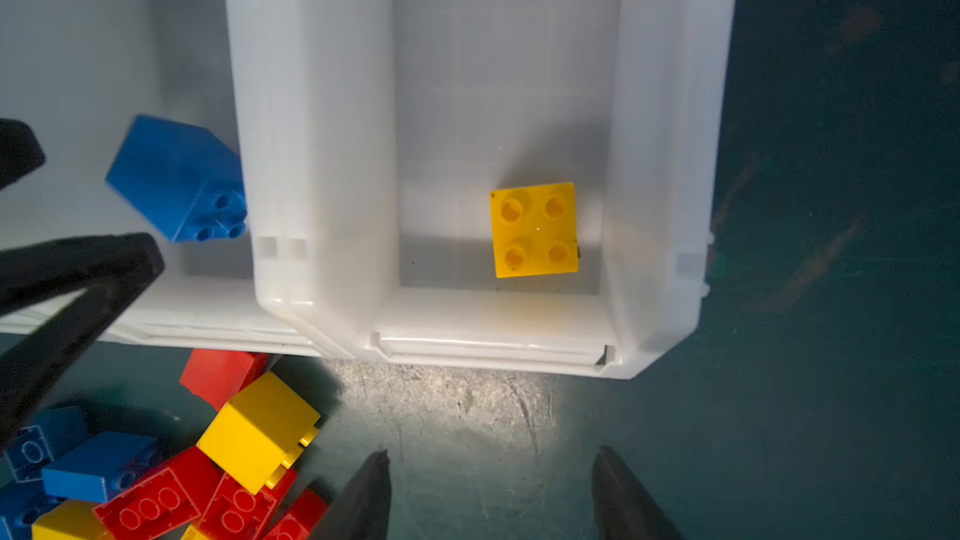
To move the view from the yellow lego near x=534, y=212 over to the blue lego near x=175, y=173, should the frame pan left or right?
left

If y grows downward from the top of the photo, does the red lego near x=168, y=498 have a smaller y than the blue lego near x=175, y=173?
no

If you flipped this picture across its vertical axis, on which side of the blue lego near x=175, y=173 would the yellow lego near x=534, y=212 be: right or left?
left

Pushing it away from the image centre, which direction does the red lego near x=168, y=498 go: right or left?
left

Suppose the red lego near x=168, y=498 were placed in the yellow lego near x=534, y=212's spot. Would it appear smaller in the camera image than it does now?
no

If you push the red lego near x=168, y=498 sideways from its right side, as seen from the camera, does it move toward the gripper or away from the gripper?
away from the gripper

